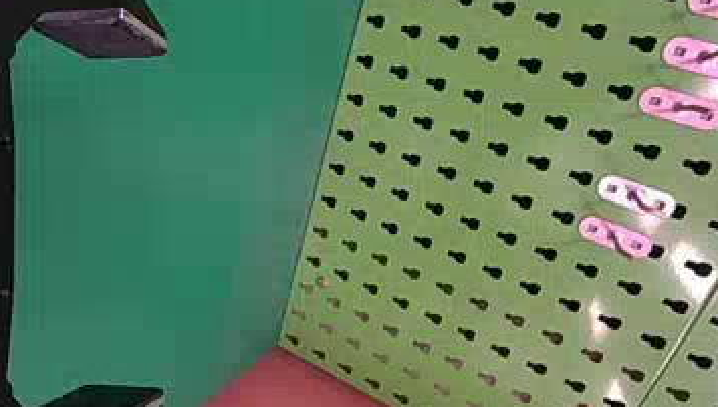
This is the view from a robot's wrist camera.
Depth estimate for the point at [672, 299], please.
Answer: 492 mm.
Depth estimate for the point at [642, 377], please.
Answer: 538 mm.
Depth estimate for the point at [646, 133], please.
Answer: 477 mm.
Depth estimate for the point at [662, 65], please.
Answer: 459 mm.
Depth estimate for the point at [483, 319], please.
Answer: 607 mm.
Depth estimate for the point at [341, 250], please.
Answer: 689 mm.
